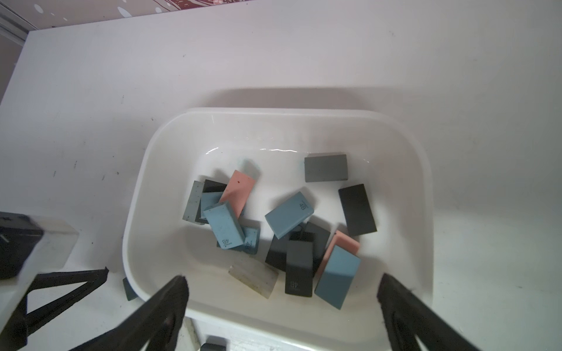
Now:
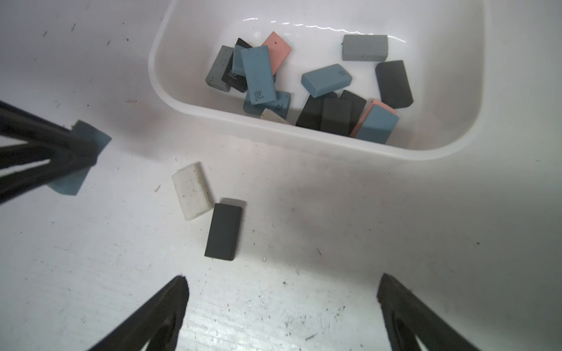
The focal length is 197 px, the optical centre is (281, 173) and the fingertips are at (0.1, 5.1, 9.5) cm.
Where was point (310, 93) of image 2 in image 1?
[274, 233]
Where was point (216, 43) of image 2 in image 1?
[189, 179]
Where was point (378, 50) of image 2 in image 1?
[338, 174]
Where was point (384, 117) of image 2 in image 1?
[346, 260]
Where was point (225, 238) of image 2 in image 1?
out of view
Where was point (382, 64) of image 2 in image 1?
[343, 189]
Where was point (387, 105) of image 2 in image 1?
[350, 236]
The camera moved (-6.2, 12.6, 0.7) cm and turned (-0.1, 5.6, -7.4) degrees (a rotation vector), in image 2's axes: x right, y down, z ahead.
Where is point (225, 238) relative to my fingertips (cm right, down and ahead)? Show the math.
Match in image 1: out of view, so can't triangulate
Depth by eye ≈ 17.4 cm
Right of the camera ≈ -4.9 cm
Down from the camera ≈ 5.4 cm
Offset = (right, down, depth) − fingertips = (-4.9, 5.4, 17.4) − (0.1, 5.1, 9.5) = (-5.0, 0.3, 7.9) cm
Between the fingers? no
